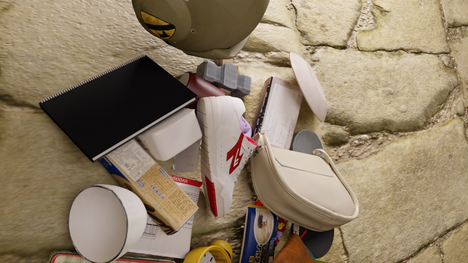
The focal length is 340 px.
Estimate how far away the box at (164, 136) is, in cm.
60.6
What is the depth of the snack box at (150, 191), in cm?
56.0
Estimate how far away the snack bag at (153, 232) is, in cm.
60.3
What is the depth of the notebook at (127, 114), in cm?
56.3
